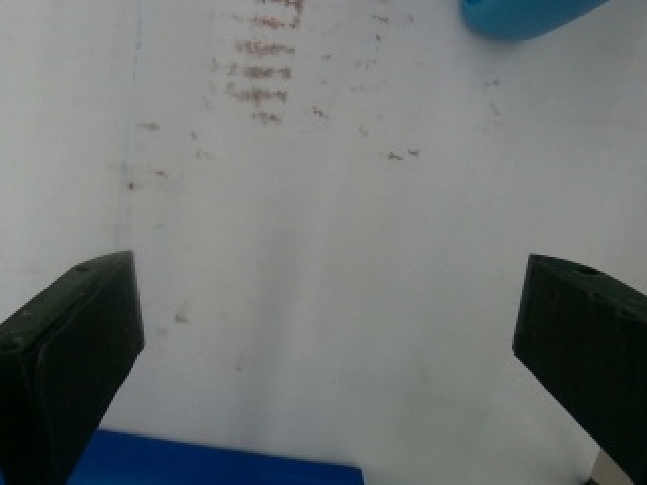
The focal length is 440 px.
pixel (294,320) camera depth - 24 cm
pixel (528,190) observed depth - 24 cm
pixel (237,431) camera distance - 25 cm
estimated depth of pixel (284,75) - 22 cm
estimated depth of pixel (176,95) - 22 cm
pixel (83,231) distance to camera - 22 cm
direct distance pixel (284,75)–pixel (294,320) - 13 cm
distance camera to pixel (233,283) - 24 cm
